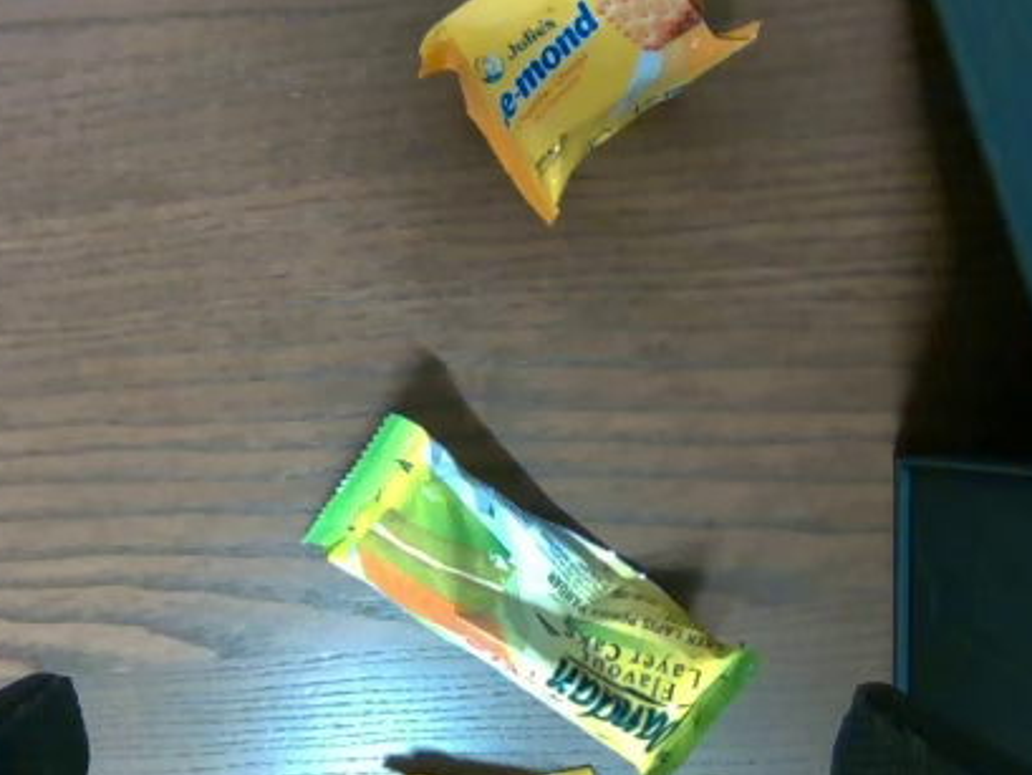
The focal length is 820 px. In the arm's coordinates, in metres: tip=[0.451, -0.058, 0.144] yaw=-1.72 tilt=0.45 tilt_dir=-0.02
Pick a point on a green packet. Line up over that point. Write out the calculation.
Green packet: pixel (533, 597)
Going straight down, the gripper lands at: (478, 557)
Error right in the image: about 0.015 m
Error up in the image: about -0.012 m
Image right, in the arm's axes = (cos(yaw), sin(yaw)) = (cos(-1.72), sin(-1.72)) = (-0.149, -0.989)
Image up, in the arm's axes = (-sin(yaw), cos(yaw)) = (0.989, -0.149)
Move = error right * image right + error up * image up = 0.015 * (-0.149, -0.989) + (-0.012) * (0.989, -0.149) = (-0.014, -0.013) m
Target = tip + move = (0.451, -0.058) + (-0.014, -0.013) = (0.437, -0.071) m
Distance to move = sqrt((-0.014)^2 + (-0.013)^2) = 0.019 m
Lined up already (within 0.02 m)? 0.019 < 0.02, so yes
